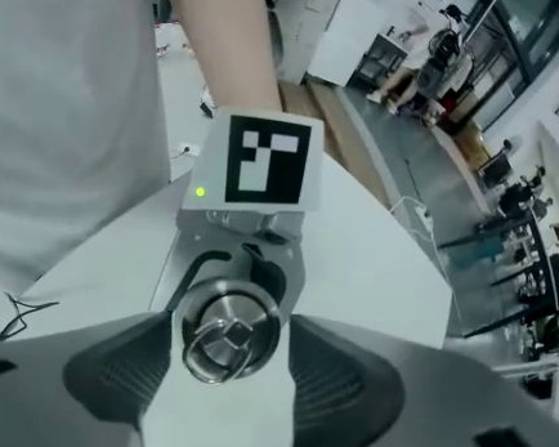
Operator: Is point (294, 106) or point (76, 313) the nearer one? Return JSON.
Robot: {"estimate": "point (76, 313)"}
Operator: What's the distance from my viewpoint to point (186, 226) in centimetres? Return JSON.
Robot: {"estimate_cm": 12.9}
Operator: Tell me the distance from the viewpoint to point (188, 392). Answer in centimetres. Return JSON.
Robot: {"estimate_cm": 16.0}
Operator: Point (402, 209) vs point (330, 115): is the first one nearer the camera? Return JSON.
Robot: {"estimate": true}
